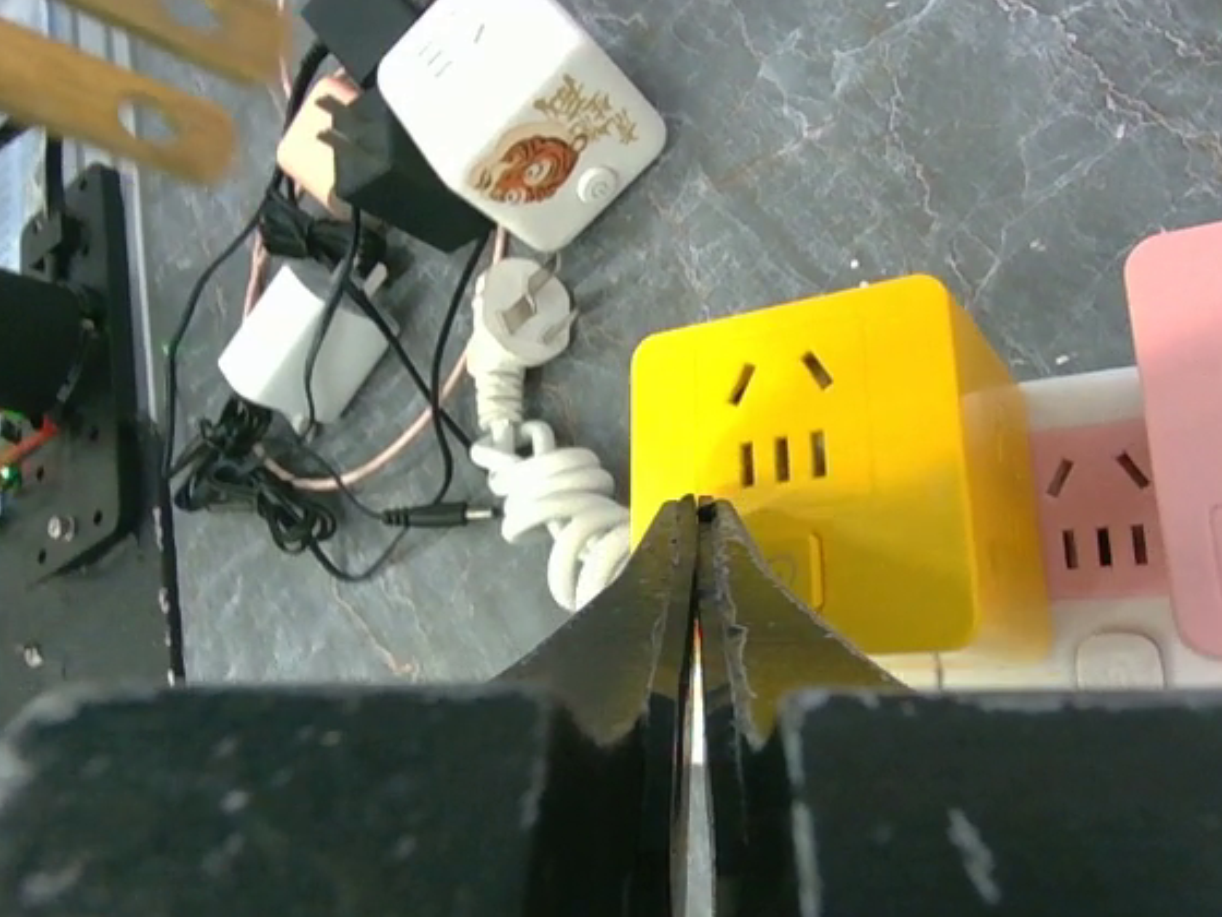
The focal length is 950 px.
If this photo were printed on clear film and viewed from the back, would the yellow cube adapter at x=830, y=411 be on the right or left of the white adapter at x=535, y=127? left
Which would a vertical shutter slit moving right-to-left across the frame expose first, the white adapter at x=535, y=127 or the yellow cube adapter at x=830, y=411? the yellow cube adapter
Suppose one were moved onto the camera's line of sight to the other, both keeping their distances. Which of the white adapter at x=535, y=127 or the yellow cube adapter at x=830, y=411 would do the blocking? the yellow cube adapter
